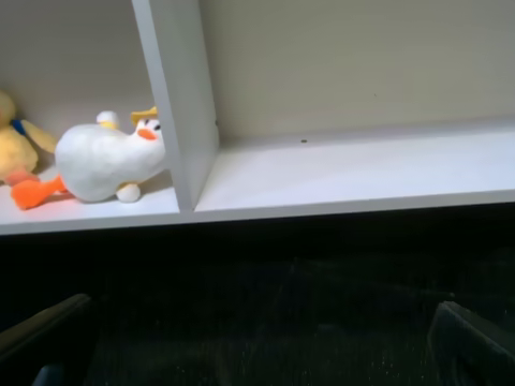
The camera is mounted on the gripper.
Q: Assuming x increases rightward, does the white plush duck have a smaller x-coordinate than the image's centre pixel?
A: Yes
Q: Which side border of the image, right or left, has more space between it and the white plush duck?
A: Right
